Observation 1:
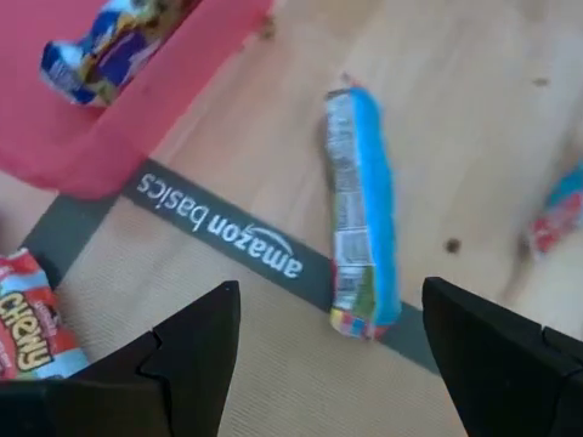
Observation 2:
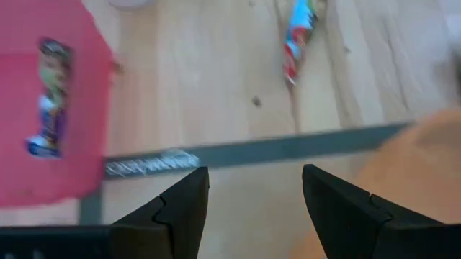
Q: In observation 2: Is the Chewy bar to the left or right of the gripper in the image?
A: right
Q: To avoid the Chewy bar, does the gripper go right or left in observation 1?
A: right
